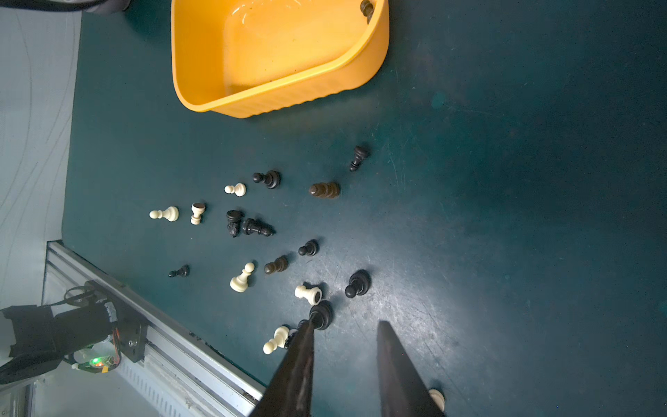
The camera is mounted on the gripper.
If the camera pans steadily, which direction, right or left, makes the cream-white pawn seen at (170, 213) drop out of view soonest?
right
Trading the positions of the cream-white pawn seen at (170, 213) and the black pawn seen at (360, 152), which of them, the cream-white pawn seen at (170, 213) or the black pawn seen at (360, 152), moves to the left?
the black pawn
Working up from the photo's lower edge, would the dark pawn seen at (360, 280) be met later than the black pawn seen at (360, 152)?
no
